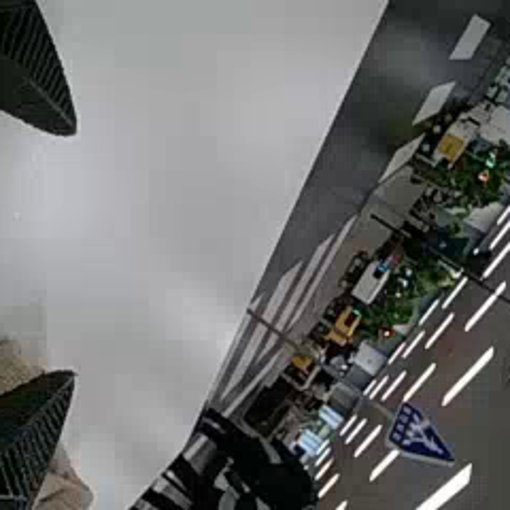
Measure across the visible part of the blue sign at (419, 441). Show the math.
True size ≈ 43.9 cm
Opposite edges: (395, 417), (442, 464)
Size in the image = √((442 - 395)² + (464 - 417)²) = 66 px
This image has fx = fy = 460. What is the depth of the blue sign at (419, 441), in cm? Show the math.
Distance from the camera = focal length × true size / size in the image = 460 × 43.9 / 66 = 306.0 cm
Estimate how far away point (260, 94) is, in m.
0.357
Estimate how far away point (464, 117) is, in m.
7.695
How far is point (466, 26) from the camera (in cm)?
509.5
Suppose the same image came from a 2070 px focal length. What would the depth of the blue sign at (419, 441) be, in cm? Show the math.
Distance from the camera = focal length × true size / size in the image = 2070 × 43.9 / 66 = 1376.9 cm
